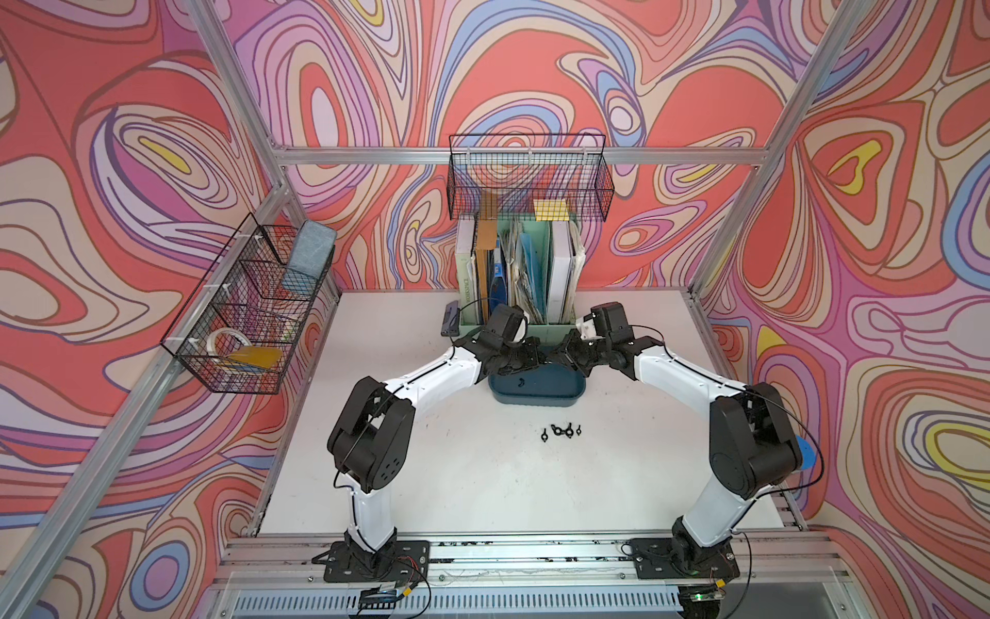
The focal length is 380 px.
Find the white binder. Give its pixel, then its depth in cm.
(560, 256), 93.7 cm
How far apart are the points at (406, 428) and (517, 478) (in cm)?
45.3
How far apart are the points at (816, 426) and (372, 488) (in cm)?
88.3
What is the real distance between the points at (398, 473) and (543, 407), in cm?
49.9
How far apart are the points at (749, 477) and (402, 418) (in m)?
0.442
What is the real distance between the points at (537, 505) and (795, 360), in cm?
65.7
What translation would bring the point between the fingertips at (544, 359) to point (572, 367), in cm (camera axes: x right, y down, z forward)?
5.6, 1.2, -5.3
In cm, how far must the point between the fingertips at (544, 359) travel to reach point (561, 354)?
9.1
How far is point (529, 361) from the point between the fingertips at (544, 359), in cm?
10.3
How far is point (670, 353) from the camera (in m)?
0.639
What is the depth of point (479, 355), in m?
0.660
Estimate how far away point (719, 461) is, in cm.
50.6
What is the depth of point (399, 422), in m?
0.482
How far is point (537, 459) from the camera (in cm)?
88.6
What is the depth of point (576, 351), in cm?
81.7
